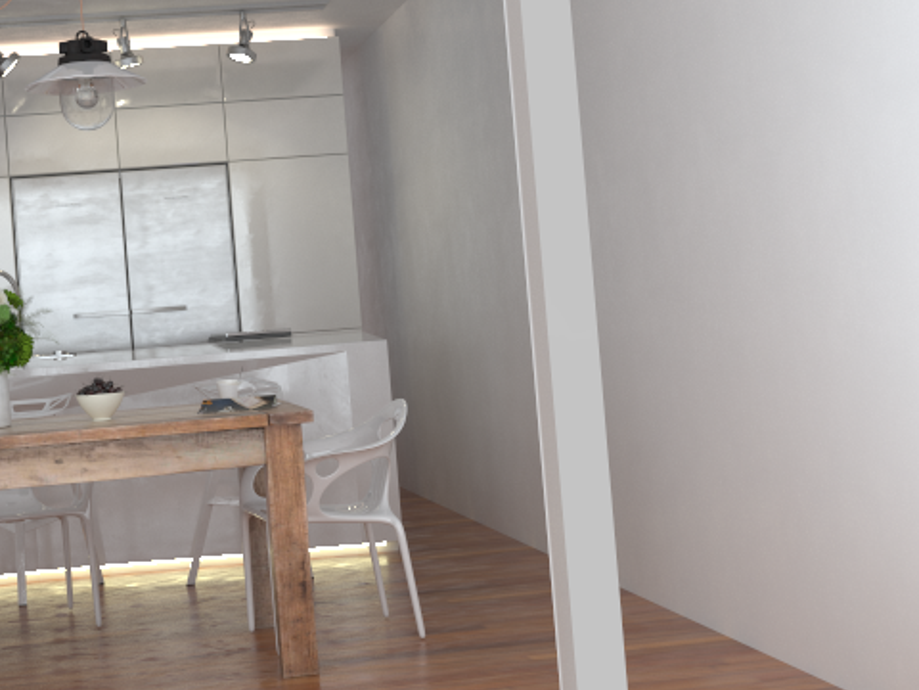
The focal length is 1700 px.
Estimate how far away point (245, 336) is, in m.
7.547
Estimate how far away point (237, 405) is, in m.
5.061
